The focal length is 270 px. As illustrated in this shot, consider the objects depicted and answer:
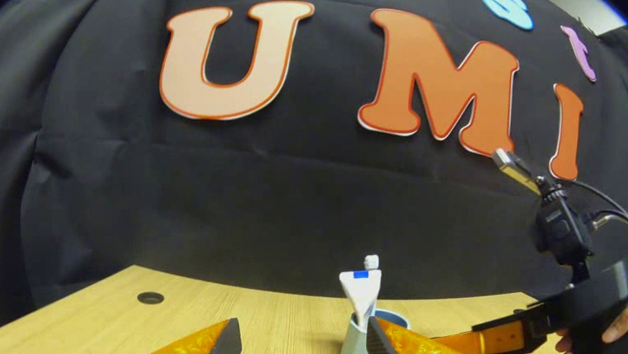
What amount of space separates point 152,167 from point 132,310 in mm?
340

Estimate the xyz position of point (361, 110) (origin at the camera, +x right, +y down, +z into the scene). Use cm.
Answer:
(8.9, -14.4, 47.7)

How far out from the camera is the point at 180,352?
0.265ft

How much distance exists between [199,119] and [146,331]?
462mm

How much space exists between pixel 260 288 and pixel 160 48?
2.239 ft

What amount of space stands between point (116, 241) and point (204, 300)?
30.1cm

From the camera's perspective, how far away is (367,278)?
302mm

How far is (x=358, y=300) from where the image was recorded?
0.290 metres

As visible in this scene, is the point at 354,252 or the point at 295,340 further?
the point at 354,252

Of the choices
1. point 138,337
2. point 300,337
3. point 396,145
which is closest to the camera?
point 138,337

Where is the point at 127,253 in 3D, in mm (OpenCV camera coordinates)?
(-471, 204, 516)

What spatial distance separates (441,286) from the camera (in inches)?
21.36

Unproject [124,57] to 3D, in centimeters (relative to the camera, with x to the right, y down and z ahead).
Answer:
(-45.8, -36.1, 46.6)

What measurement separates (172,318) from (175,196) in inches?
11.14

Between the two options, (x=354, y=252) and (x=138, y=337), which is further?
(x=354, y=252)

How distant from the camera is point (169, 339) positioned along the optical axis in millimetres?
299

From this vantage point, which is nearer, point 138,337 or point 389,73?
point 138,337

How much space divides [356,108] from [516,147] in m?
0.395

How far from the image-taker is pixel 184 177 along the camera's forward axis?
500mm

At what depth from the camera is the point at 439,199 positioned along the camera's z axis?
50.7cm

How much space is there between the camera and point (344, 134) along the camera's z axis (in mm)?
488

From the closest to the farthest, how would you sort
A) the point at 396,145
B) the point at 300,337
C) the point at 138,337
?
the point at 138,337
the point at 300,337
the point at 396,145

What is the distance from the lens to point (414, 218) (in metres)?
0.514
